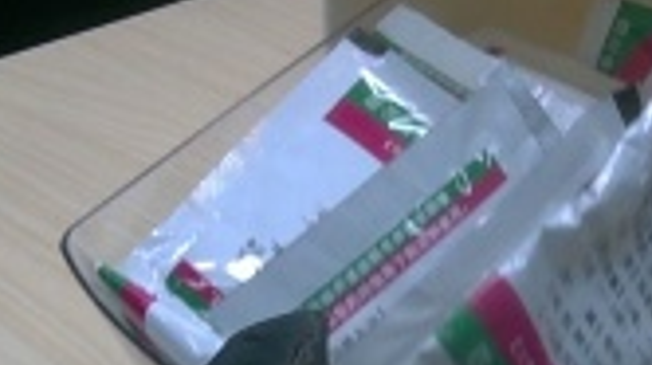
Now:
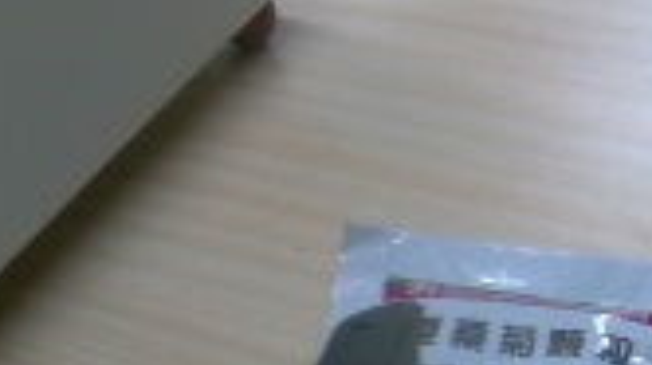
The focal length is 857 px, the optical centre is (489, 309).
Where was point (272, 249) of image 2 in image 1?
out of view
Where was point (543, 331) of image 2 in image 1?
out of view
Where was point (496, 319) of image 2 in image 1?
out of view
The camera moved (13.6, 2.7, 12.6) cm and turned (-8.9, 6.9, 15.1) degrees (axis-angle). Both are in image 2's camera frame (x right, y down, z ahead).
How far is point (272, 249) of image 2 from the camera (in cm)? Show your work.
Same point in image 1: out of view, so can't triangulate
Depth ~ 19.1 cm
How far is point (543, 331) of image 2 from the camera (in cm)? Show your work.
Same point in image 1: out of view, so can't triangulate
Depth ~ 16.0 cm
